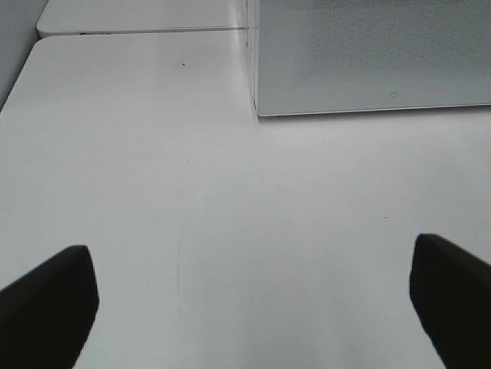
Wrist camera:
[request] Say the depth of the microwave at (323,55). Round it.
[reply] Approx. 18 inches.
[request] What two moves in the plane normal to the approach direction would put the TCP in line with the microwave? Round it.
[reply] 3 inches to the right / 2 inches up.
